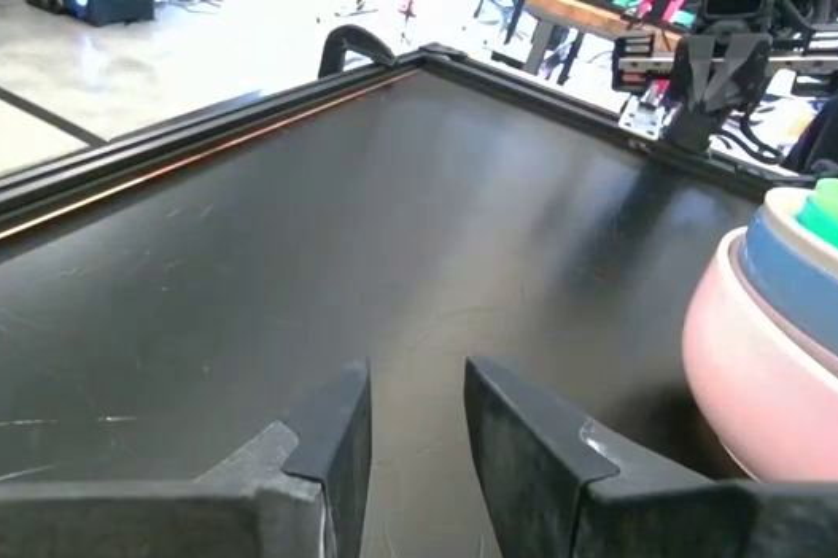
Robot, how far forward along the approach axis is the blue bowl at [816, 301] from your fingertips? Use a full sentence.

In the gripper's forward direction, the gap from the tips to the blue bowl at [816, 301] measures 91 millimeters.

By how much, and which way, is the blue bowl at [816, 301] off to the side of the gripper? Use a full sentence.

The side-to-side move that centers the gripper on the blue bowl at [816, 301] is 165 millimeters right.

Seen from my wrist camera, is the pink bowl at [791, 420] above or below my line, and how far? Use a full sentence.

Looking through the wrist camera, the vertical separation between the gripper's forward line and the pink bowl at [791, 420] is 63 millimeters down.

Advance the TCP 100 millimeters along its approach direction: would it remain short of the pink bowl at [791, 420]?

no

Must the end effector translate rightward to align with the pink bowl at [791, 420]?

yes

